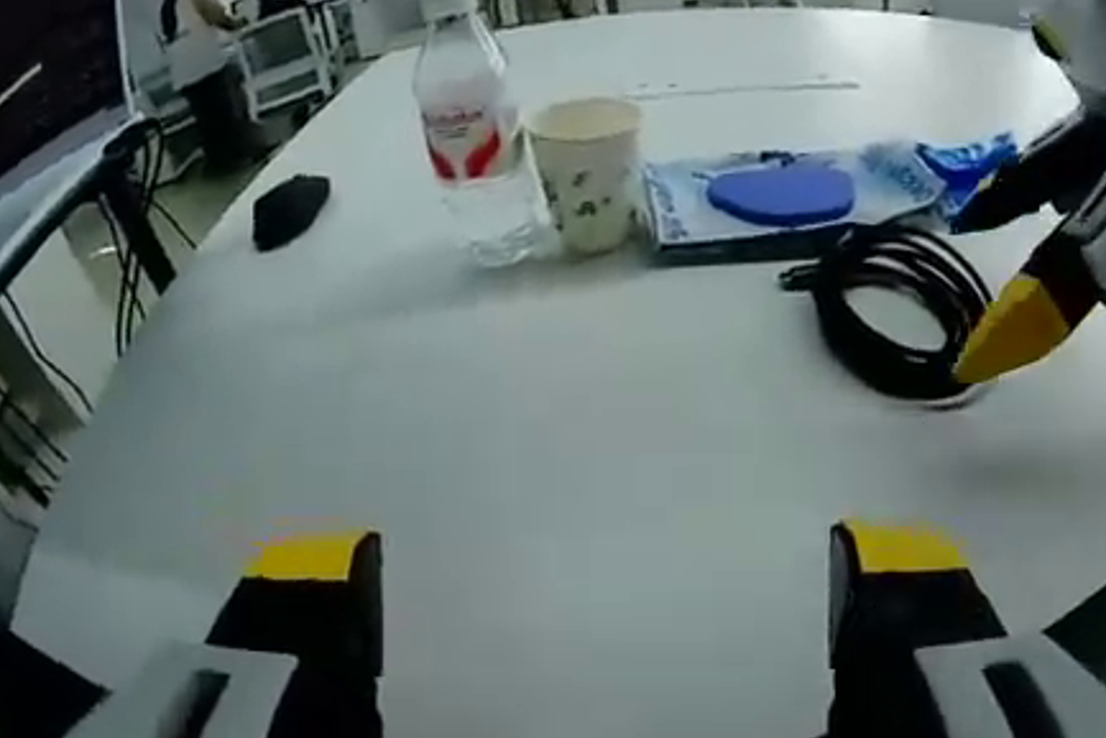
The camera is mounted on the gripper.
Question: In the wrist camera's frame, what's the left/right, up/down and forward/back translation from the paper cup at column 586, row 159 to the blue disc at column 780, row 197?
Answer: 12.6 cm to the right, 0.8 cm down and 5.7 cm forward

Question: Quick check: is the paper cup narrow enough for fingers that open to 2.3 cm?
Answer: No

